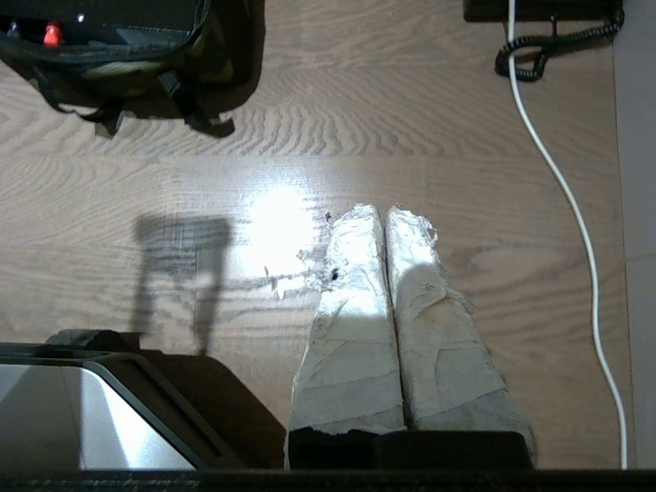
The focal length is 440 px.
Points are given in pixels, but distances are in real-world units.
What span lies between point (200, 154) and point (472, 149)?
0.392 metres

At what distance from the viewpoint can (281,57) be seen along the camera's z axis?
65.4cm

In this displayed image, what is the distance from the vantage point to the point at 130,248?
63.9 cm

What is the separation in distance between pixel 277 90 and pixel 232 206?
182mm

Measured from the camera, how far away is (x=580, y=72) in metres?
0.621

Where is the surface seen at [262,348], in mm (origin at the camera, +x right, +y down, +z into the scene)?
(-91, 142, 618)

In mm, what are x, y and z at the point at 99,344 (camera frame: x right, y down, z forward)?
(-293, 126, 573)

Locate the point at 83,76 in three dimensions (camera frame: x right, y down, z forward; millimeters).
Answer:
(-292, -203, 536)

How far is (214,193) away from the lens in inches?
25.21

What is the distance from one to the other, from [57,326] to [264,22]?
533 millimetres

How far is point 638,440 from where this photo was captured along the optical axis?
22.23 inches

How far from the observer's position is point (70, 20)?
514 millimetres

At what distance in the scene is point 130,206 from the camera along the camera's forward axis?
64.4 cm

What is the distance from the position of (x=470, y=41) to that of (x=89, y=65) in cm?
50.8

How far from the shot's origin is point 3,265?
2.125ft

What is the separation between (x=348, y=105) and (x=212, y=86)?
0.636 feet

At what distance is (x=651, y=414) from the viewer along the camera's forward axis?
1.770 ft

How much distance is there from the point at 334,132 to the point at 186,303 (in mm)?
323
